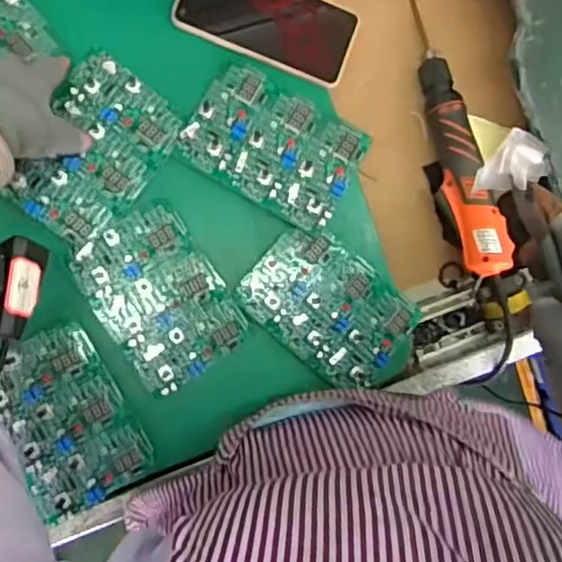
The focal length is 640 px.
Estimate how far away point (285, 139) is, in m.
0.56
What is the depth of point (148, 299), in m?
0.55
